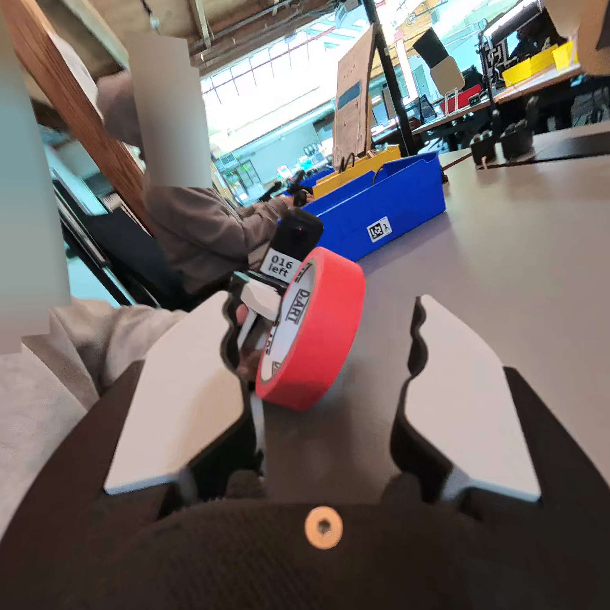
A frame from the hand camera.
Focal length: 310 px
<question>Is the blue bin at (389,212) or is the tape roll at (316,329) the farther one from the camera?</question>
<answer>blue bin</answer>
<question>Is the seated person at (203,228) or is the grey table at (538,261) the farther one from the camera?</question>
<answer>seated person</answer>
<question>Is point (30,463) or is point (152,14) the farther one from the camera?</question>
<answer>point (152,14)</answer>
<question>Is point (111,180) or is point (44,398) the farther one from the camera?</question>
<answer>point (111,180)</answer>
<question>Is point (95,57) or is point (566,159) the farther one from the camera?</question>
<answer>point (95,57)</answer>
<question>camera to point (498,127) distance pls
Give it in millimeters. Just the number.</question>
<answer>704</answer>
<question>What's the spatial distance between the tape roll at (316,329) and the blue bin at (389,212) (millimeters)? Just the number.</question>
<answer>441</answer>
